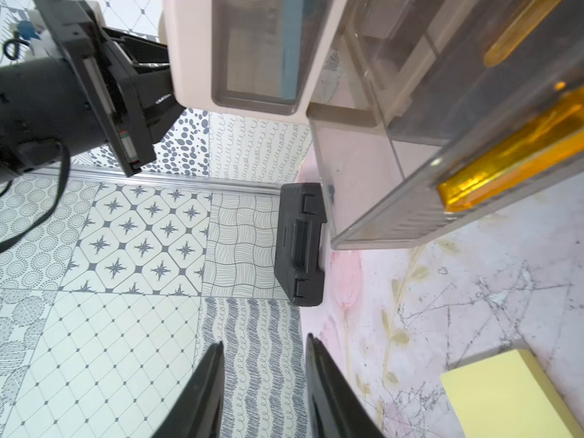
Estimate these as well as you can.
Input: For a robot that picked up the yellow sticky note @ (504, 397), which way would it carry it to reach the black case @ (300, 215), left or right in the frame?
[A] left
[B] right
Output: [A] left
Input: Measured from the camera, is the yellow sticky note closer or farther than the black case @ (300, 215)?
[A] farther
[B] closer
Output: [B] closer
Input: Which vertical direction in the frame gets the black case @ (300, 215) over to the yellow sticky note?
[A] down
[B] up
Output: [A] down
